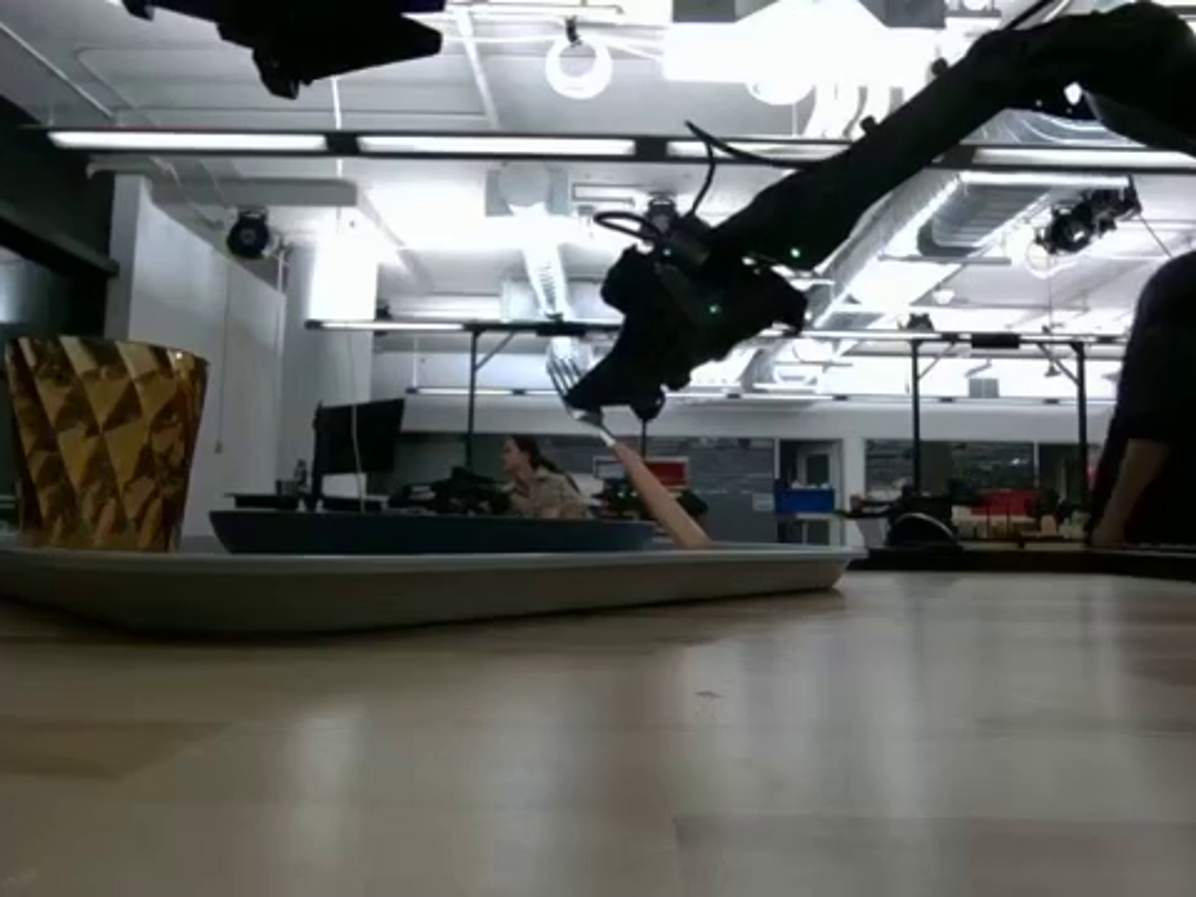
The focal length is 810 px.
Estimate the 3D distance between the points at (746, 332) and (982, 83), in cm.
24.1
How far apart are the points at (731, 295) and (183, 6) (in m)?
0.418
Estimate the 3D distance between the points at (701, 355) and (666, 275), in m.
0.096
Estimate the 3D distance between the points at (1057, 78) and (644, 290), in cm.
32.3
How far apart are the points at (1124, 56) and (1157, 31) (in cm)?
1.9
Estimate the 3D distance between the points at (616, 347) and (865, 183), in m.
0.226
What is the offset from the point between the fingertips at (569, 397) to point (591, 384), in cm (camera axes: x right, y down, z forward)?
1.8, -0.9, -0.3
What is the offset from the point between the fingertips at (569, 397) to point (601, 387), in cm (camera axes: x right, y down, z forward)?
2.5, -0.7, -0.4
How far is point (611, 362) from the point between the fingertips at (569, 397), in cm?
4.3
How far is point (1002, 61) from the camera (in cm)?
54.7
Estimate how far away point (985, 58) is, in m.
0.556
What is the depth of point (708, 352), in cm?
66.1
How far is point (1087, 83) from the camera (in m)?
0.503
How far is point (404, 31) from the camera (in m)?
0.427
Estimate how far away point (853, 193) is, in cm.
62.5
